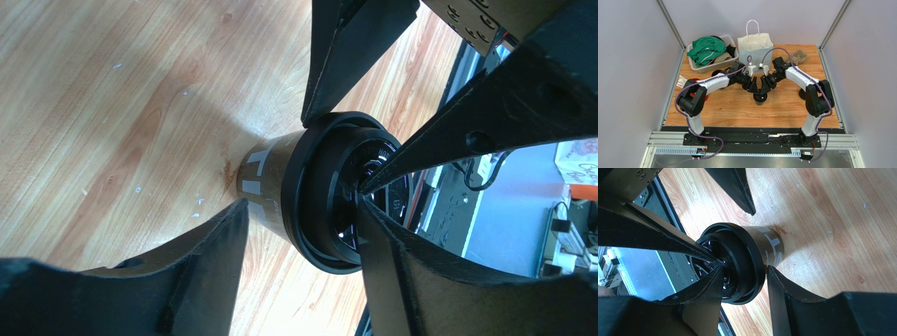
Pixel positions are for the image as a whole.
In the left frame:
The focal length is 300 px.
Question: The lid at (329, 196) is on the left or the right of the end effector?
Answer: Right.

